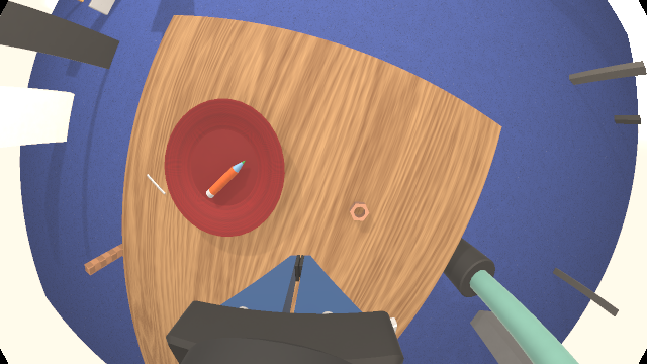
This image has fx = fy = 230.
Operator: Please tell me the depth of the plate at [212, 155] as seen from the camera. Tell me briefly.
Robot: The plate at [212, 155] sits 13.1 inches from the camera.
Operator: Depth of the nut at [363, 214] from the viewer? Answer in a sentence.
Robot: From the look of it, the nut at [363, 214] is 13.2 inches from the camera.
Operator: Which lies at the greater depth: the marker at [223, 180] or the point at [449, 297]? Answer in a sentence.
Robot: Of the marker at [223, 180] and the point at [449, 297], the more distant from the viewpoint is the point at [449, 297].
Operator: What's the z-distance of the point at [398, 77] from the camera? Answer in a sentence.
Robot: Along the camera's viewing axis, the point at [398, 77] is 12.2 inches out.
